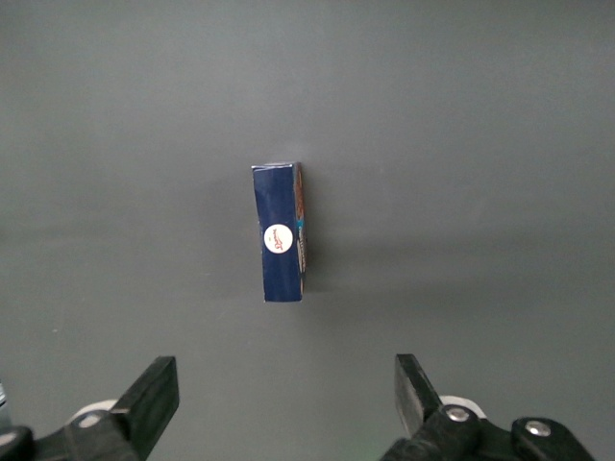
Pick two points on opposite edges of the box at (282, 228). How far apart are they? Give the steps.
Physical size ≈ 15.0 cm
Edges: (276, 163), (289, 301)
Size in pixels = √((289 - 276)² + (301 - 163)²) = 139 px
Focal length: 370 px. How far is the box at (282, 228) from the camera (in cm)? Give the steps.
Depth = focal length × physical size / size in pixels = 370 × 15.0 / 139 = 39.9 cm
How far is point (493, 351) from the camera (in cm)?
55.4
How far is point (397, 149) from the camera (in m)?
0.493
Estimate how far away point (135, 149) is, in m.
0.503
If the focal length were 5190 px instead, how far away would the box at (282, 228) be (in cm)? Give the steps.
Depth = focal length × physical size / size in pixels = 5190 × 15.0 / 139 = 560.1 cm
